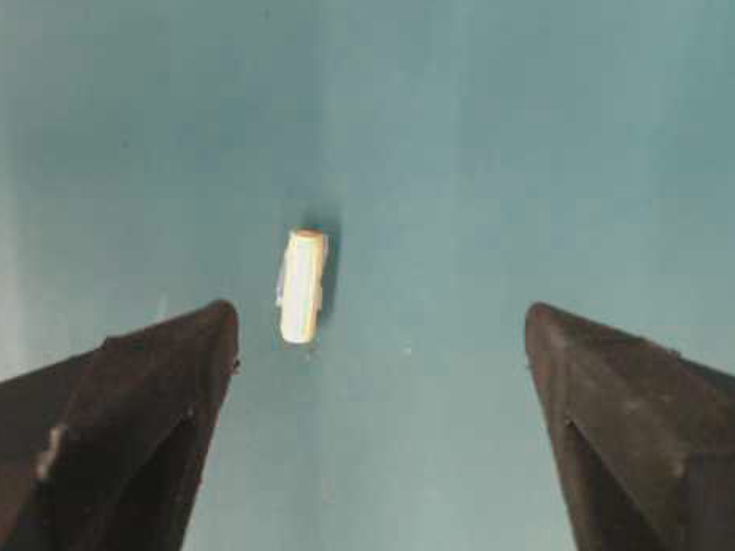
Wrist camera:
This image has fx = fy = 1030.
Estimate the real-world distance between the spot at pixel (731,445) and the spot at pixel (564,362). They're about 0.037 meters apart.
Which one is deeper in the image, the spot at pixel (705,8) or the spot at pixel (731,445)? The spot at pixel (705,8) is the more distant one.
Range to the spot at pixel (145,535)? Around 0.124 meters.
